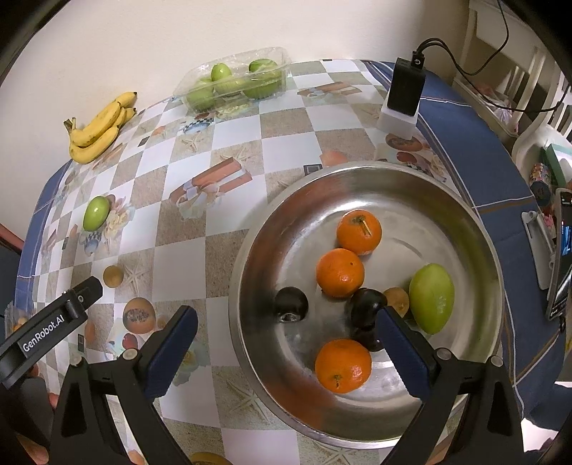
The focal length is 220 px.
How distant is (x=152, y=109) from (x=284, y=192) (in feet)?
1.423

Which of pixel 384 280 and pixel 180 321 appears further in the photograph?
pixel 384 280

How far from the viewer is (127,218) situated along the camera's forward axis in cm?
23.8

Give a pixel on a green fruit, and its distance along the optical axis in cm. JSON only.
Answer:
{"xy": [432, 298], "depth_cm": 12.8}

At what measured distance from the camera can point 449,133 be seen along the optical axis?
227 mm

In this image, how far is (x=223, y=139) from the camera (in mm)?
260

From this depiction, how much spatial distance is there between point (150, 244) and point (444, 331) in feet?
1.022

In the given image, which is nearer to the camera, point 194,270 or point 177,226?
point 194,270

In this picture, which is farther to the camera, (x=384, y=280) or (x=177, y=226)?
(x=177, y=226)

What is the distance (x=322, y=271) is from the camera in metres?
0.156

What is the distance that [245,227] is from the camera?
20.7cm

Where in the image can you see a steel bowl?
(476, 229)

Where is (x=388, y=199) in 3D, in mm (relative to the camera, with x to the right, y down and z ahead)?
(99, -45, 190)

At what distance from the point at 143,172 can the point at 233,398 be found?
314mm

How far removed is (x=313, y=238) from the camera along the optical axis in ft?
0.628

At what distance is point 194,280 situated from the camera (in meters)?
0.194

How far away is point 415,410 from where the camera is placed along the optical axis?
115 mm

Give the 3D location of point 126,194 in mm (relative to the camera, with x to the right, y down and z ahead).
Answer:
(-235, -77, 256)

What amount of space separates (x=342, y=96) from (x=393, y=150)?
0.432ft

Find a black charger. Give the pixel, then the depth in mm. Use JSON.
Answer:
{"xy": [406, 89], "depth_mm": 175}
